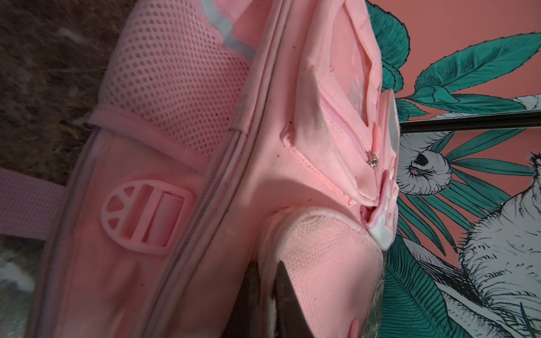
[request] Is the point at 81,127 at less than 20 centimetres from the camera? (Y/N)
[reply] Y.
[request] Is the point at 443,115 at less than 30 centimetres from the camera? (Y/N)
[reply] N.
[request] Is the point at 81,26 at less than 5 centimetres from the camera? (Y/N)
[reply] N.
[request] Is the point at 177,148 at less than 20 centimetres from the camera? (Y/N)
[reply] Y.
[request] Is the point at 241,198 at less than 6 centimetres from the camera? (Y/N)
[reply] N.
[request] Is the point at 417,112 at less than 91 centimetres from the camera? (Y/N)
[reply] Y.
